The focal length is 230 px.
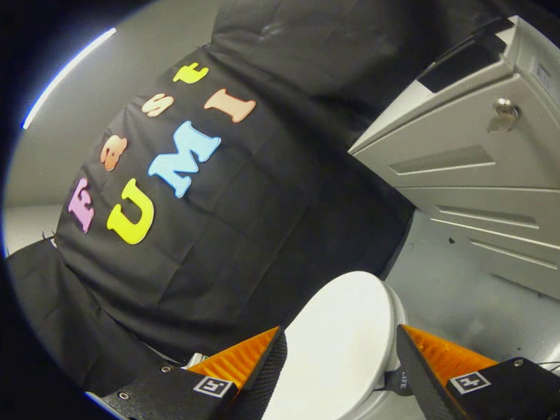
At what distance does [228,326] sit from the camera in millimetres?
1012

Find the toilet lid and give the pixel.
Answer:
(334,351)

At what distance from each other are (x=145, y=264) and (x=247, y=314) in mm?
613

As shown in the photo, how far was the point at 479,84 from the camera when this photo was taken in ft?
0.304

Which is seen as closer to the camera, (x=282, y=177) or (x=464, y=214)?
(x=464, y=214)

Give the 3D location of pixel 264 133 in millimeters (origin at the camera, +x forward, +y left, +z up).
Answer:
(1178, 103, 460)

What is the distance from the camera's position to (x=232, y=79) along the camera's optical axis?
3.838 ft

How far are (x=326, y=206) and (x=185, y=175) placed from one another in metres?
0.750

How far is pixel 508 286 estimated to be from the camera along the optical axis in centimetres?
40.7

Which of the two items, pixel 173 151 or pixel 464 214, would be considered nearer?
pixel 464 214

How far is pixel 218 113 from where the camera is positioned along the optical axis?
1.181 meters

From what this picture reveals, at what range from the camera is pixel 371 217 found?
3.823ft

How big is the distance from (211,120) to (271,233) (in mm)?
785

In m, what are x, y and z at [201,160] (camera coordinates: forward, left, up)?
(1.140, 0.416, 0.296)

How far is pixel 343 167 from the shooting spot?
119.0 cm

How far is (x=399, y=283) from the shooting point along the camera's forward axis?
94.1 centimetres

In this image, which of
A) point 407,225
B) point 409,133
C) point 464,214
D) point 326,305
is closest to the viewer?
point 409,133

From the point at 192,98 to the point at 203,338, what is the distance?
4.957 feet
